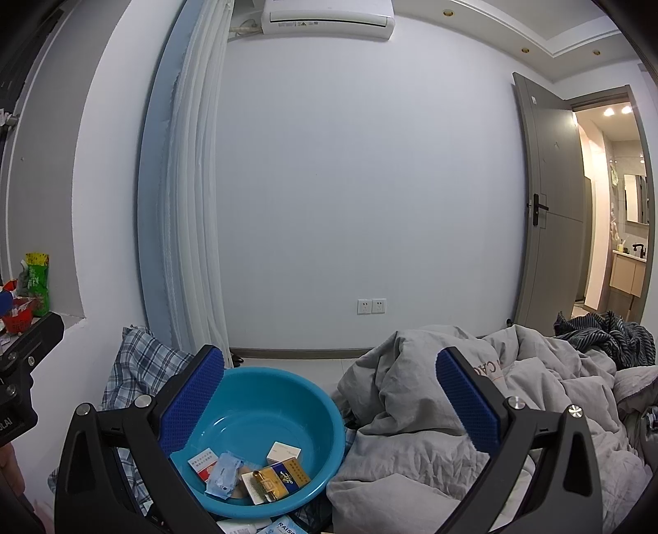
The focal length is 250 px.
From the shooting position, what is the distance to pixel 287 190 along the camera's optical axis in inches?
50.97

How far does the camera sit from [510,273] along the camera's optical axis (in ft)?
4.868

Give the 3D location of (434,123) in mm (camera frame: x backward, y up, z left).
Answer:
(-1229, 908, -644)

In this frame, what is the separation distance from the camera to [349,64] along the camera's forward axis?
111.7 cm

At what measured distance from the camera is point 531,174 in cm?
121.2

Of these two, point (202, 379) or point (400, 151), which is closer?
point (202, 379)

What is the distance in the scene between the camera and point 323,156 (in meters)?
1.260

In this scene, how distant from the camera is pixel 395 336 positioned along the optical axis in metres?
0.456

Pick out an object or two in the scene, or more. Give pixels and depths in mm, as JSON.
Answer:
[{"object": "rumpled grey duvet", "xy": [432, 411], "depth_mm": 298}]

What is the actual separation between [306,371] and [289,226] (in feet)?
2.746

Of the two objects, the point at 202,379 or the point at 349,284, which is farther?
the point at 349,284

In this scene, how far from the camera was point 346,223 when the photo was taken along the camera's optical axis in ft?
4.445

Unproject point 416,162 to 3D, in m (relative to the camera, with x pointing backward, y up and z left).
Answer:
(-1.288, 0.640, -0.511)

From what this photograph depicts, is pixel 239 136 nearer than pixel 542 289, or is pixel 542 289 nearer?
pixel 239 136

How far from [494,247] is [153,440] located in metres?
1.829

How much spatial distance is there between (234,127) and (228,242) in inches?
26.49

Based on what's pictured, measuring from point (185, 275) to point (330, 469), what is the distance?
770 millimetres

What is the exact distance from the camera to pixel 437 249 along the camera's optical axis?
1415mm
